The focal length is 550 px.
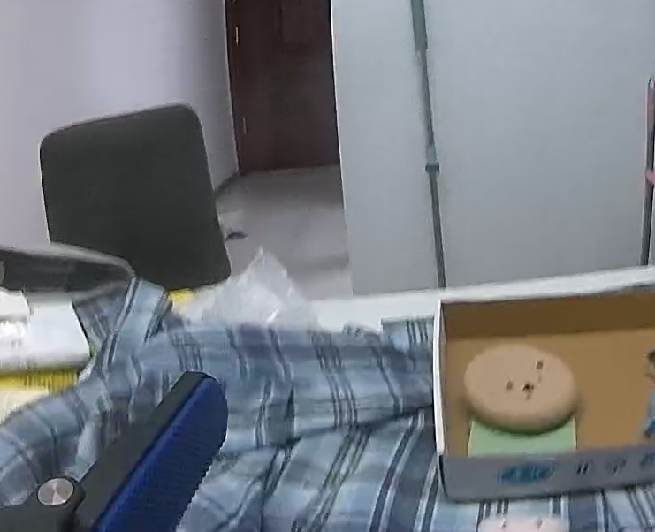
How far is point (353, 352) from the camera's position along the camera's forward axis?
0.41 meters

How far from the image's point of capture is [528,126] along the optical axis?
4.522 feet

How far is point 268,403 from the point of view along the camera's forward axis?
363mm

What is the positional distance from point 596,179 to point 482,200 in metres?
0.34

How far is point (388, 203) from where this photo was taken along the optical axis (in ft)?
5.00

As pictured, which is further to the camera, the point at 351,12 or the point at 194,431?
the point at 351,12

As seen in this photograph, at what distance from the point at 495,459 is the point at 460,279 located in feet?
4.37

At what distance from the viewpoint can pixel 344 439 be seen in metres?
0.36

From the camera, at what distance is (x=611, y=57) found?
49.64 inches

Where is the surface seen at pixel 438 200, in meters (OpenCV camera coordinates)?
(0.311, -0.184, 1.493)

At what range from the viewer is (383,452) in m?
0.34

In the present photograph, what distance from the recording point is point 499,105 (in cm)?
137.1

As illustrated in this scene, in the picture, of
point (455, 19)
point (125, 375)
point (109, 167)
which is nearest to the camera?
point (125, 375)

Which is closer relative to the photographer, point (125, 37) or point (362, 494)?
point (362, 494)

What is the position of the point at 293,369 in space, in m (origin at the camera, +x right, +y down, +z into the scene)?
(-0.026, 0.074, 0.384)

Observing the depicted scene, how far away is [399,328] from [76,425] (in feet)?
0.94

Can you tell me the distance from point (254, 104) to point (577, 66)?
3.19 m

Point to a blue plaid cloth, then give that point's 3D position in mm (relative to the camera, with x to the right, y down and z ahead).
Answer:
[313,515], at (-14, 145, 295)
